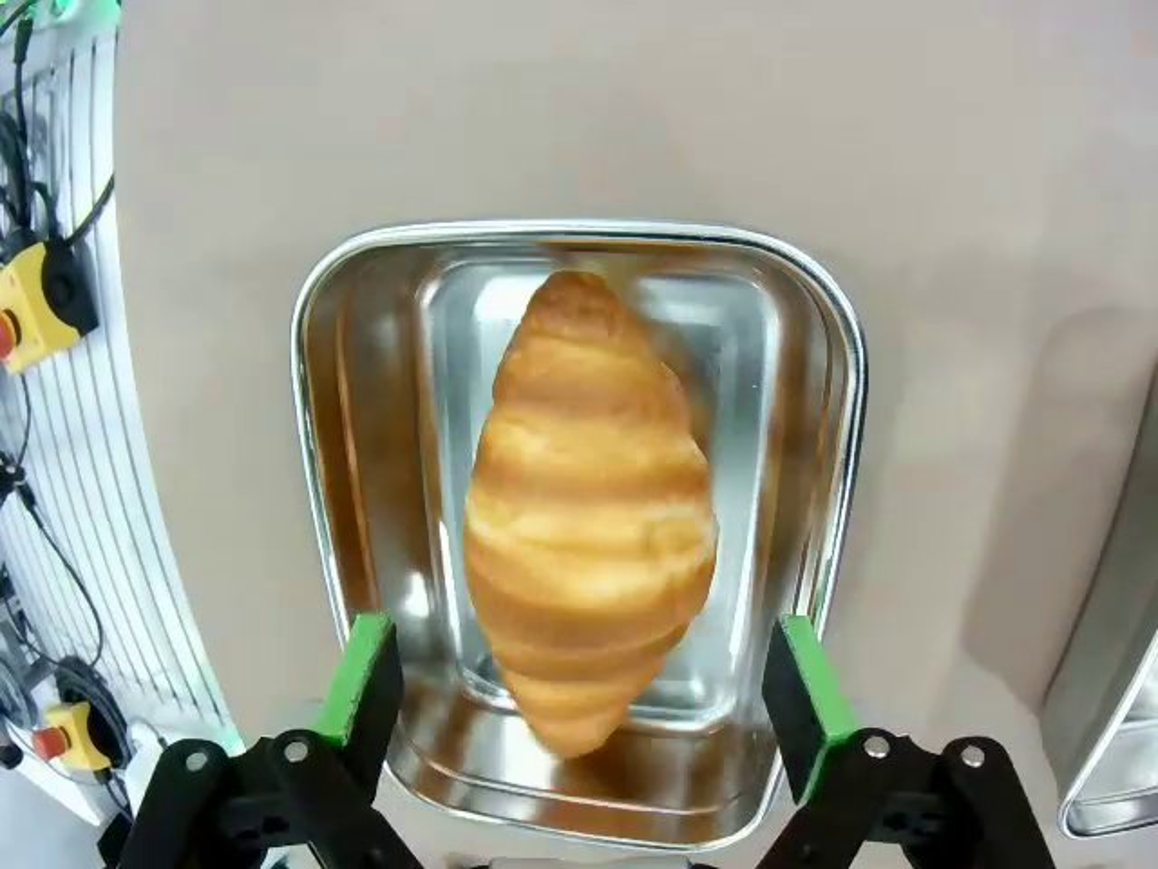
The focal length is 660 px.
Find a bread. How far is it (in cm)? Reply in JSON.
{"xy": [588, 538], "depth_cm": 15.3}
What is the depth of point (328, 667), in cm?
26.0
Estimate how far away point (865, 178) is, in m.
0.156
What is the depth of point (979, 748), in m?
0.082
